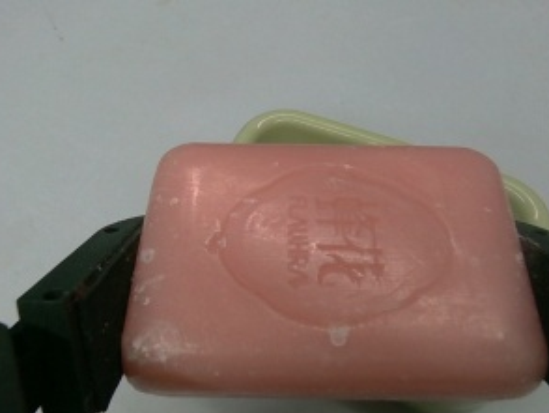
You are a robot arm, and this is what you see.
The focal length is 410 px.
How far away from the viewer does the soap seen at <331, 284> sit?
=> 0.07 m
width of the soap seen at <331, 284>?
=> 0.05 m
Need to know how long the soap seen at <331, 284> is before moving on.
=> 0.07 m
